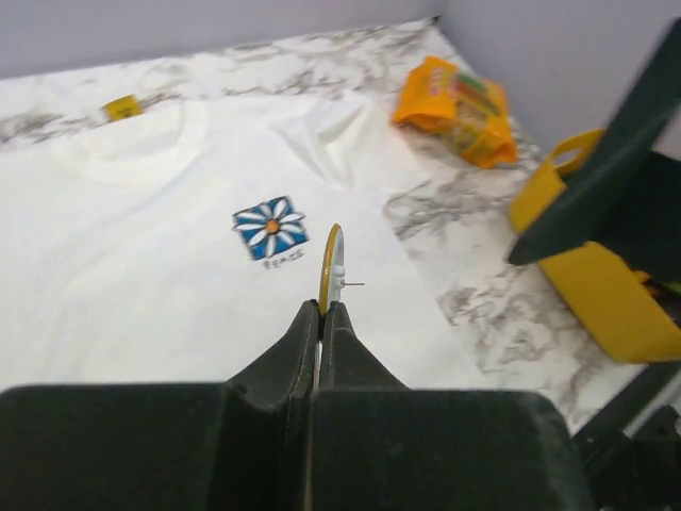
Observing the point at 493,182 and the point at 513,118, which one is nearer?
the point at 493,182

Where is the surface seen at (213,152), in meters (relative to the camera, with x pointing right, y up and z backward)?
(-0.169, 0.140, -0.538)

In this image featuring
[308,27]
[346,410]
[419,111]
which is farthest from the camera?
[308,27]

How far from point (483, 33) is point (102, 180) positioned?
2.349ft

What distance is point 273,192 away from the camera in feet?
1.755

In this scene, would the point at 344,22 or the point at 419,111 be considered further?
the point at 344,22

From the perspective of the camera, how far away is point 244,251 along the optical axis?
19.18 inches

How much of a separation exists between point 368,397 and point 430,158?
2.118 ft

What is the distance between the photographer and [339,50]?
704mm

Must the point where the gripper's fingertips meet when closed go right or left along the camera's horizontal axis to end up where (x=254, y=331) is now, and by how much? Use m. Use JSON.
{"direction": "left", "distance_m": 0.089}

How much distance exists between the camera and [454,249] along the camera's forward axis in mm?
574

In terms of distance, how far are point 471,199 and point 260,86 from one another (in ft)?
1.174

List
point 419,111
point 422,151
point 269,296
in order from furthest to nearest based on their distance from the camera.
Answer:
point 422,151 → point 419,111 → point 269,296

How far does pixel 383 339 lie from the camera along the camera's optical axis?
19.01 inches

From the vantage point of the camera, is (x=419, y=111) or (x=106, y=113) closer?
(x=106, y=113)

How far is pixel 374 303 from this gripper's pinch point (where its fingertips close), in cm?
35.6

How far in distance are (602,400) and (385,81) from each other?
1.880 feet

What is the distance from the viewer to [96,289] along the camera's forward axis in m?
0.423

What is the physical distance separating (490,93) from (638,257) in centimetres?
52.0

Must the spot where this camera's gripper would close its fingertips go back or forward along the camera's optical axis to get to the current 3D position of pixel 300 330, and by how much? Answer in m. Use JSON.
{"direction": "back", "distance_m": 0.036}

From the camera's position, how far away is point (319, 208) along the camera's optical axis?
542 millimetres

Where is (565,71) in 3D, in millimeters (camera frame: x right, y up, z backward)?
(373, 316, -691)

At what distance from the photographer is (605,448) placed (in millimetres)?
501

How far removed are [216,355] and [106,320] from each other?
0.113 m

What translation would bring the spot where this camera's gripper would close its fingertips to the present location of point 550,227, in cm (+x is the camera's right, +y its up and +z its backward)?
(9.1, 3.2, -2.0)

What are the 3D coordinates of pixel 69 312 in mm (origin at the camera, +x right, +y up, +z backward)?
(-269, -51, -406)

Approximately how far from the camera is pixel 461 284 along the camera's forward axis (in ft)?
1.807
